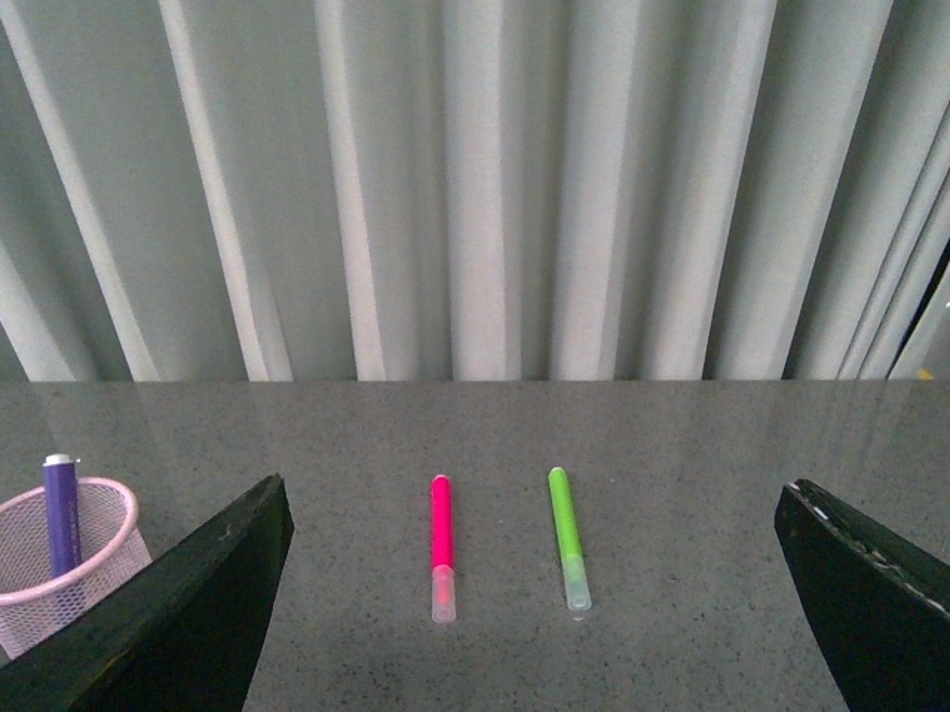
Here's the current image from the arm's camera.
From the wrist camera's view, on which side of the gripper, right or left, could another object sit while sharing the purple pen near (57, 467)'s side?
left

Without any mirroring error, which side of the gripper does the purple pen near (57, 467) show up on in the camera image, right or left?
left

